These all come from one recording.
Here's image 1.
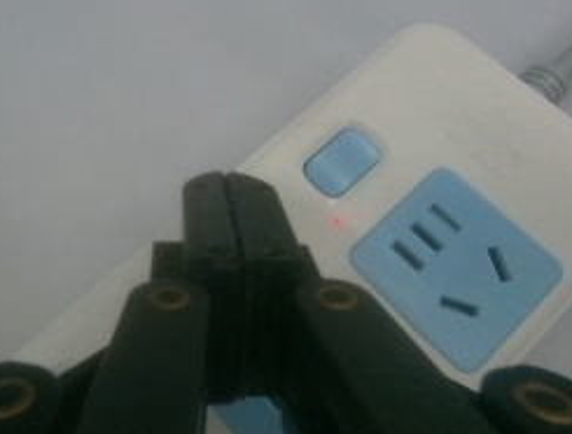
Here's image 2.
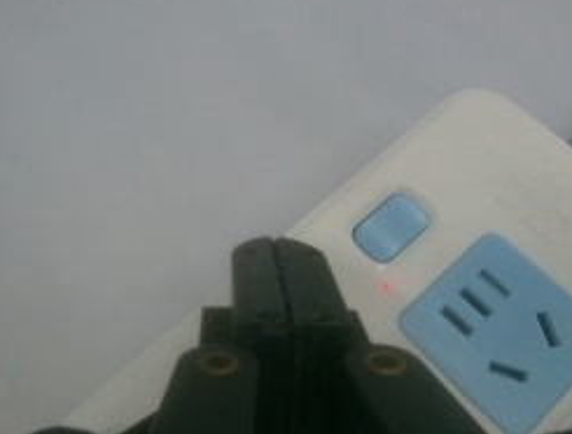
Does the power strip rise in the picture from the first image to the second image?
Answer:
No.
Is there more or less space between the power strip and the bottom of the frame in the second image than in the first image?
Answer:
Less.
